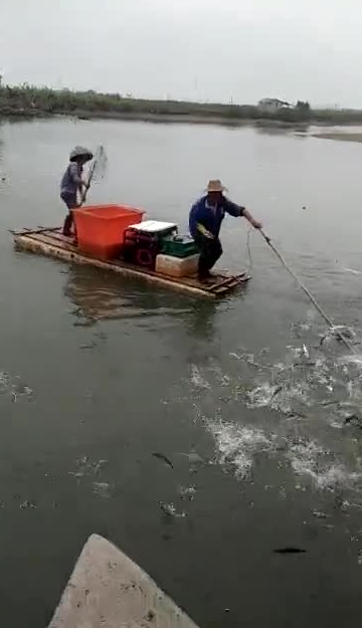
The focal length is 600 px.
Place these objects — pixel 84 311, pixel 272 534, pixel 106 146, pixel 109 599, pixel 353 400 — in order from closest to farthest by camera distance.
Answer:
1. pixel 109 599
2. pixel 272 534
3. pixel 353 400
4. pixel 84 311
5. pixel 106 146

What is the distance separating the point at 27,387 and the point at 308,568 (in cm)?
307

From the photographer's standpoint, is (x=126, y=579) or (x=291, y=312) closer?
(x=126, y=579)

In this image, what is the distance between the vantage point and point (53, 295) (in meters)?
8.23

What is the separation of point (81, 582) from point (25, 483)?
1572mm

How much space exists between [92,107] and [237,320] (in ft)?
195

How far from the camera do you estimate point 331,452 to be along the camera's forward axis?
4.95 meters

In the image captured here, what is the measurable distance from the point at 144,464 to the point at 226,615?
4.76 ft

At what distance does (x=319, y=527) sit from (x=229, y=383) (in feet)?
6.83

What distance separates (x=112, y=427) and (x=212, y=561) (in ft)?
5.44

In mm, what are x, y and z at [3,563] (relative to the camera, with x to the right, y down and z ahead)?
(-1096, 1540, 3732)

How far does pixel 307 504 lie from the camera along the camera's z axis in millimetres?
4360

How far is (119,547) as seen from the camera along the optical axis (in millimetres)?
3877

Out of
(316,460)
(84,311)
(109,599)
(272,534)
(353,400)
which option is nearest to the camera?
(109,599)

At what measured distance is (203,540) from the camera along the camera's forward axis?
3979 mm

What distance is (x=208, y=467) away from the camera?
470cm

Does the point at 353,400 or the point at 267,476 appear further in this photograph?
the point at 353,400

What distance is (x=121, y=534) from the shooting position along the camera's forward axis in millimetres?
3992

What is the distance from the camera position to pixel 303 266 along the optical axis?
10.5m

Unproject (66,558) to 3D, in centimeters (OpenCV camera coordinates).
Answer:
(-72, 154, 381)

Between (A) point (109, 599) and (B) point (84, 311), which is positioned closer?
(A) point (109, 599)

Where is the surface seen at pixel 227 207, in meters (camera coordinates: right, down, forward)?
(0.64, -1.45, 8.26)

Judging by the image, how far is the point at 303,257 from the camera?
11.2m
